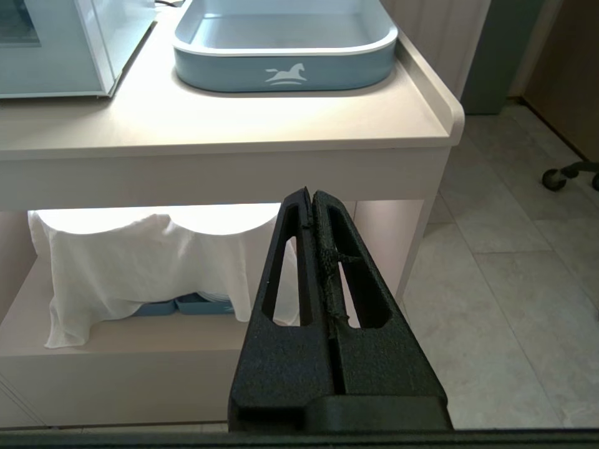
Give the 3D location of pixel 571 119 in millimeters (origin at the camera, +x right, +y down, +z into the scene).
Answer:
(1312, -508, 2027)

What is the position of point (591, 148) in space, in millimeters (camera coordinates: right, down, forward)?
(1349, -353, 1941)

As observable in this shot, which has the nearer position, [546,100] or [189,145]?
[189,145]

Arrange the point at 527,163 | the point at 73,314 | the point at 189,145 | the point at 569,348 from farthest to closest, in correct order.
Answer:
1. the point at 527,163
2. the point at 569,348
3. the point at 73,314
4. the point at 189,145

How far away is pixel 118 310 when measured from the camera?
2.672 feet

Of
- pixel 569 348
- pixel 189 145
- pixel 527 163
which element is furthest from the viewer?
pixel 527 163

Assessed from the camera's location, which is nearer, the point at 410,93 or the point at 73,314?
the point at 410,93

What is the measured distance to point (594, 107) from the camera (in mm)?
1895

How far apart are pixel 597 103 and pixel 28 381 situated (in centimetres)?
235.3

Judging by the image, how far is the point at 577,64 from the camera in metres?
1.95

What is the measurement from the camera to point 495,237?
5.229 ft

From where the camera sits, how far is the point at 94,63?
0.50 meters

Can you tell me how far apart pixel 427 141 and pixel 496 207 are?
137.3cm

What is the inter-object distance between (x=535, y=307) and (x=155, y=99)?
137.2cm

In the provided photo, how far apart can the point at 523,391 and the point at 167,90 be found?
124.1 cm

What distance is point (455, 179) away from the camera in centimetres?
181.5

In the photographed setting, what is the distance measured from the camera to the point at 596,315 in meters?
1.38

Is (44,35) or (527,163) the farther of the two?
(527,163)

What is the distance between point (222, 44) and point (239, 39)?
3.6cm

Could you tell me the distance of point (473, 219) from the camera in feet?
5.42

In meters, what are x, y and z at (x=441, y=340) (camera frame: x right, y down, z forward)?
(0.441, 0.364, 1.290)

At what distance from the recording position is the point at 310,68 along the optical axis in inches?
21.69

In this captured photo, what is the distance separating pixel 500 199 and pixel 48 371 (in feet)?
5.56
